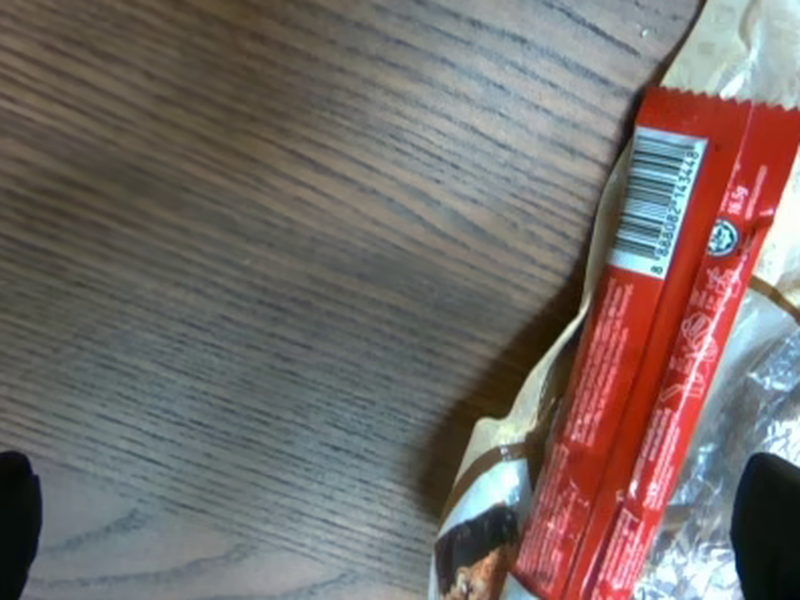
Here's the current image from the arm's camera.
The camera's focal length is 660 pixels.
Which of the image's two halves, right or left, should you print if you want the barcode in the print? right
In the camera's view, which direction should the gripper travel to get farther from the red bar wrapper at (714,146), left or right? left
